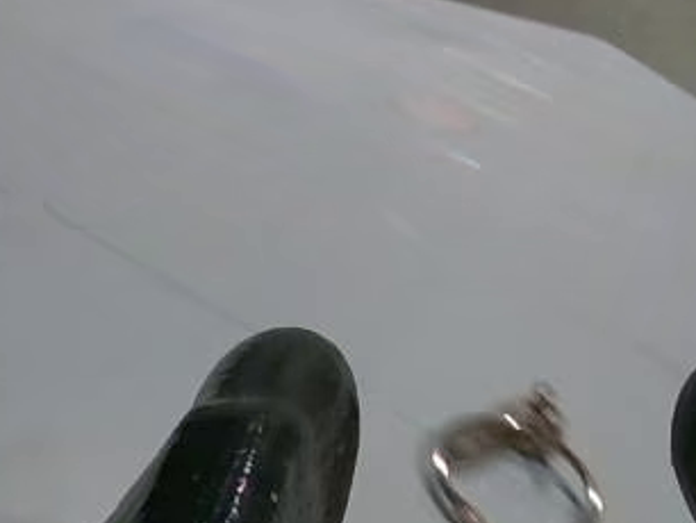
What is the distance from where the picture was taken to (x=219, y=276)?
0.28 metres

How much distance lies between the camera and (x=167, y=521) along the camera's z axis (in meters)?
0.07

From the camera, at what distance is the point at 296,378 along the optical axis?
92mm

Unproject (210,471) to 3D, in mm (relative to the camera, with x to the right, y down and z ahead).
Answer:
(-10, 16, 71)

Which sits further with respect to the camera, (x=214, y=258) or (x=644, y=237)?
(x=644, y=237)

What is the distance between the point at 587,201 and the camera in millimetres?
452

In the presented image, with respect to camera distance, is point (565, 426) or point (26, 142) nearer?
point (565, 426)

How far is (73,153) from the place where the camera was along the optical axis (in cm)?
33.0

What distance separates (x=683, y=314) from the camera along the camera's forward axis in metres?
0.35

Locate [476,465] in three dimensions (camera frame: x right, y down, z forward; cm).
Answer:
(3.2, 5.0, 22.3)

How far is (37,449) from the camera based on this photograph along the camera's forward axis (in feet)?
0.63

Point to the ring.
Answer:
[506, 478]

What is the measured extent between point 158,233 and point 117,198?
23 millimetres

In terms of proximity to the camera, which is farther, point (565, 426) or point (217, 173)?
point (217, 173)

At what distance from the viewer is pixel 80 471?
7.40 inches

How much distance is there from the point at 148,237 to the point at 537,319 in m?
0.13

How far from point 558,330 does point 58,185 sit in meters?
0.17
